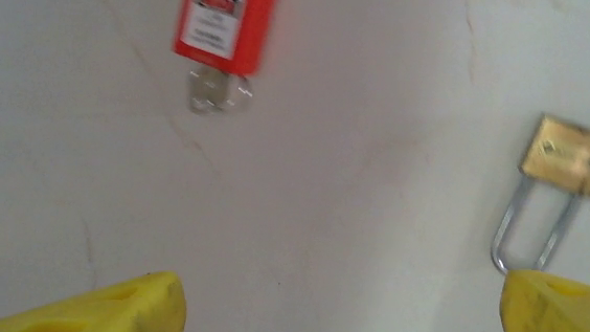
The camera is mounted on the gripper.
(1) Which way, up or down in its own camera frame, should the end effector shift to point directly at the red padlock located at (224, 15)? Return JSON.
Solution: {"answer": "up"}
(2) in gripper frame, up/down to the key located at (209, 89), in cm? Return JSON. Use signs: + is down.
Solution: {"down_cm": -0.4}
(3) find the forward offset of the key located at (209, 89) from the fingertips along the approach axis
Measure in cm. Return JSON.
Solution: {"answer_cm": 13.1}
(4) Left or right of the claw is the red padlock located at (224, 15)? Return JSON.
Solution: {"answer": "left"}
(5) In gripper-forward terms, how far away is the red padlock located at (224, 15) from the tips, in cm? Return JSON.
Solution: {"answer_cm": 12.7}
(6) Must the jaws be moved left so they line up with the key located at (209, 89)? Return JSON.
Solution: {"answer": true}
